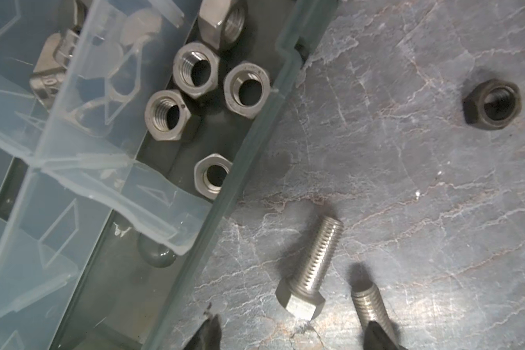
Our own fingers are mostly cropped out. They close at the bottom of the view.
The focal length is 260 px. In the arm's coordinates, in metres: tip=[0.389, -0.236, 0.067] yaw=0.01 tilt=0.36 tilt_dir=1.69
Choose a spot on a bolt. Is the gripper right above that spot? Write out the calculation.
Bolt: pixel (299, 297)
Where the gripper would land: (291, 274)
Error right in the image ≈ 0.004 m
Error up in the image ≈ -0.008 m
Image right, in the arm's axes = (cos(yaw), sin(yaw)) = (cos(0.01), sin(0.01)) = (1.000, 0.010)
Image up, in the arm's axes = (-sin(yaw), cos(yaw)) = (-0.010, 1.000)
Move = error right × image right + error up × image up = 0.004 × (1.000, 0.010) + (-0.008) × (-0.010, 1.000) = (0.004, -0.008) m
New position = tip + move = (0.389, -0.236) + (0.004, -0.008) = (0.393, -0.244) m
Distance to move = √(0.004² + (-0.008)²) = 0.009 m
Lined up (within 0.02 m)? 0.009 < 0.02, so yes
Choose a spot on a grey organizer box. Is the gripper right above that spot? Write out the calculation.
Grey organizer box: pixel (13, 253)
Where the gripper would land: (291, 274)
Error right in the image ≈ -0.109 m
Error up in the image ≈ 0.024 m
Image right, in the arm's axes = (cos(yaw), sin(yaw)) = (cos(0.01), sin(0.01)) = (1.000, 0.010)
Image up, in the arm's axes = (-sin(yaw), cos(yaw)) = (-0.010, 1.000)
Move = error right × image right + error up × image up = -0.109 × (1.000, 0.010) + 0.024 × (-0.010, 1.000) = (-0.109, 0.023) m
New position = tip + move = (0.389, -0.236) + (-0.109, 0.023) = (0.280, -0.213) m
Distance to move = √((-0.109)² + 0.023²) = 0.111 m
Lined up (within 0.02 m)? 0.111 ≥ 0.02, so no
